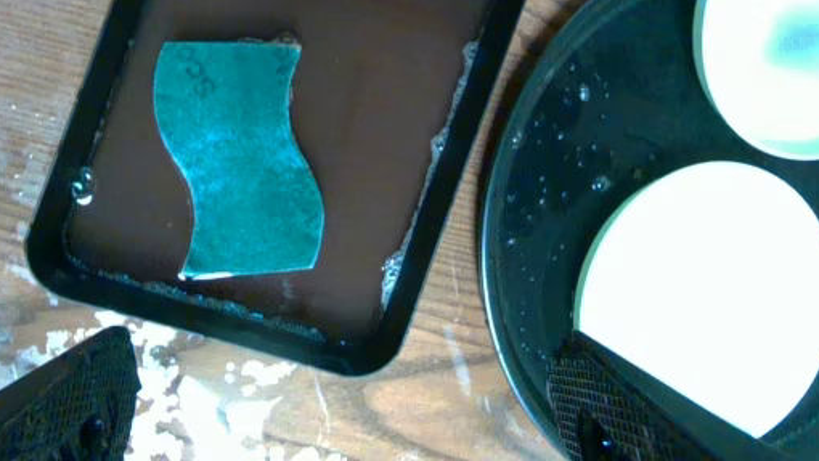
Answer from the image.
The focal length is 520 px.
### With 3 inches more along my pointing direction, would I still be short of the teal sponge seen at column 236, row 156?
Yes.

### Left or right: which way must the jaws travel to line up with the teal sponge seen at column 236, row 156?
left

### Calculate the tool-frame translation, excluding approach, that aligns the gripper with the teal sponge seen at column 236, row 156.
Left: 2.3 inches / down: 1.6 inches.

